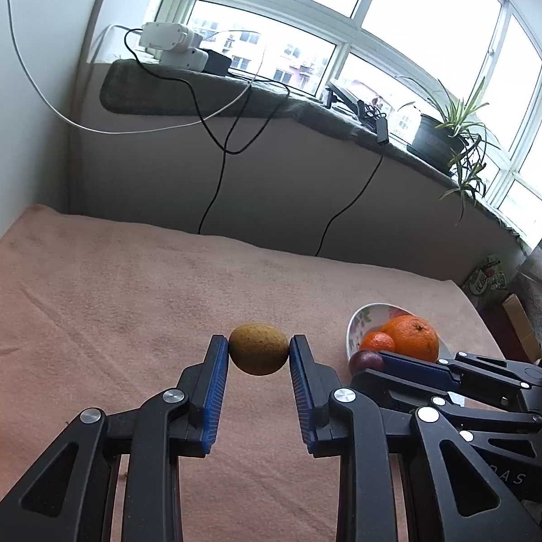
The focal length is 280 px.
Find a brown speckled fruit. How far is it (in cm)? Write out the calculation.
Pixel: (258, 348)
Edge pixels: (258, 323), (258, 376)
Apparent size = 376 − 323 = 53 px
True size ≈ 2.4 cm
Distance from the camera = focal length × true size / apparent size = 280 × 2.4 / 53 = 12.7 cm
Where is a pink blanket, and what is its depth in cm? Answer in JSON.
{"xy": [106, 314], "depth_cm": 22.0}
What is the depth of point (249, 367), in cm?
11.7
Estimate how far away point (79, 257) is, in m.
0.25
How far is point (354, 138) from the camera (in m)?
0.43
